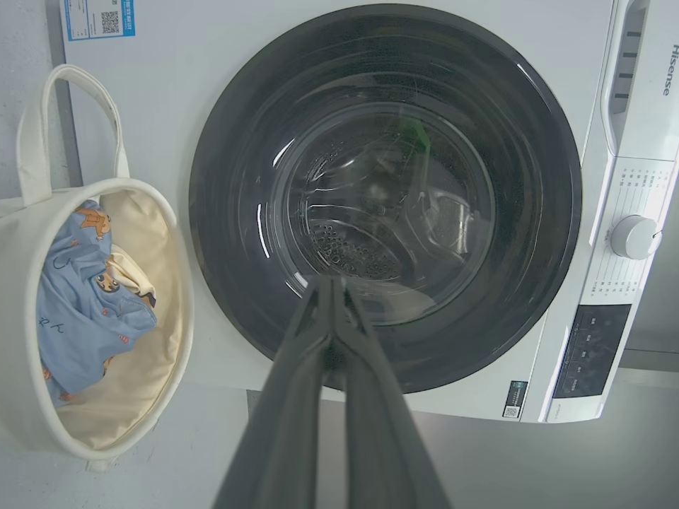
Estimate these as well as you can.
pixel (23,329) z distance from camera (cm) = 27.0
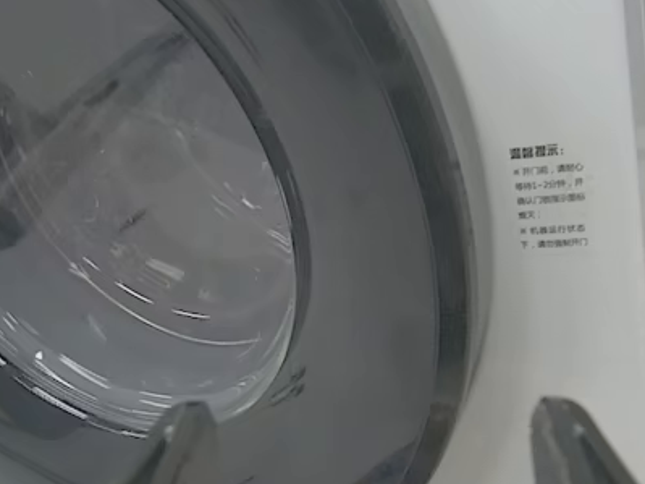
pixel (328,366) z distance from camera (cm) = 39.5
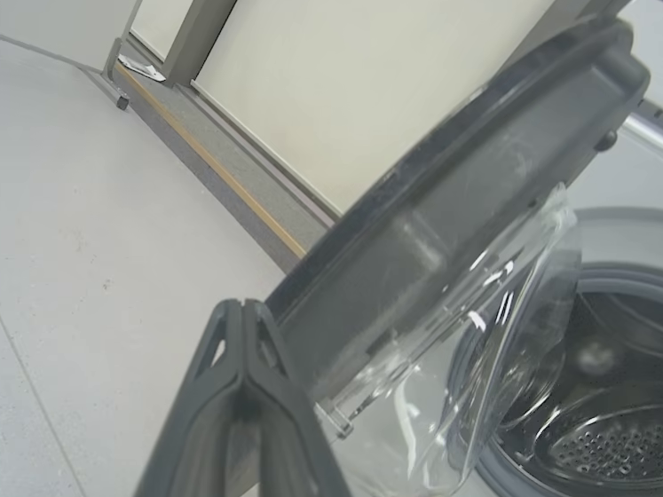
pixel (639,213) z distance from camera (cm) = 52.0
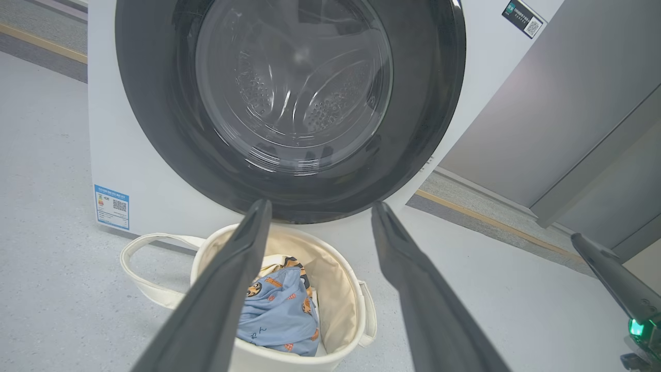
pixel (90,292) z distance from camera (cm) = 46.0
